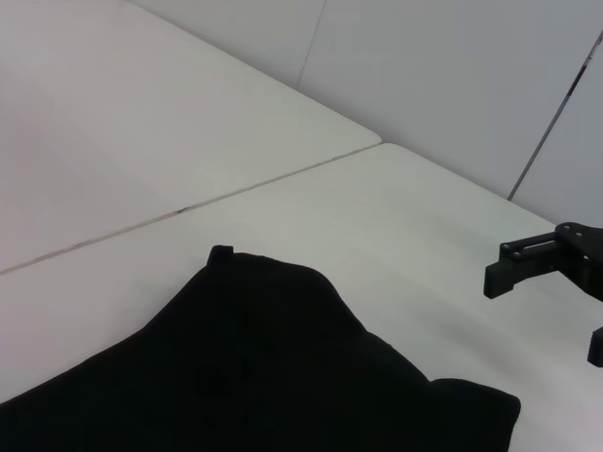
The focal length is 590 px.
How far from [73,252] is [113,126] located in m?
0.23

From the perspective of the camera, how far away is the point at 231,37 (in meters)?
0.99

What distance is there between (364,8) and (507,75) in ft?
0.74

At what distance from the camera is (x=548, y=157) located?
78.8 centimetres

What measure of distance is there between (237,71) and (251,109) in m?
0.15

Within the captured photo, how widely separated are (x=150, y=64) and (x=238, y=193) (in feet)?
1.10

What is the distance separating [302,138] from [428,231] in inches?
8.56

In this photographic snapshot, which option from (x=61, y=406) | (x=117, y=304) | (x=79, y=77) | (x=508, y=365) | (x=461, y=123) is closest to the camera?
(x=61, y=406)

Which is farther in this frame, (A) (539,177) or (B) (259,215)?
(A) (539,177)

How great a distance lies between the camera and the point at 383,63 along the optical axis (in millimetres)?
871

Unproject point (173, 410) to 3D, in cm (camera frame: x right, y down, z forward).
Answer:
(-7.0, 10.1, 32.6)

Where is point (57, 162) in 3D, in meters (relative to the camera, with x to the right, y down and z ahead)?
(-0.213, -0.056, 0.519)

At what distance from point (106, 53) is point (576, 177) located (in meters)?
0.64

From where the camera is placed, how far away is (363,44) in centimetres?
87.9

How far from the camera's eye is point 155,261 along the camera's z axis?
0.44 metres

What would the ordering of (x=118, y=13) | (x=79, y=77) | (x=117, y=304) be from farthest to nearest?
(x=118, y=13) > (x=79, y=77) > (x=117, y=304)

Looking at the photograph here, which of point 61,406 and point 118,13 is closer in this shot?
point 61,406

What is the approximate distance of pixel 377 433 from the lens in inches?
14.10

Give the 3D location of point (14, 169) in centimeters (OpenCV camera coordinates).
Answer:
(-23.5, -4.6, 48.6)

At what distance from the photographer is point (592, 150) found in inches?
29.83

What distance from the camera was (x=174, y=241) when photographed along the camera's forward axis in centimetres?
47.6

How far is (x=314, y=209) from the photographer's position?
0.61 meters

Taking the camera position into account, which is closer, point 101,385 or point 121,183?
point 101,385
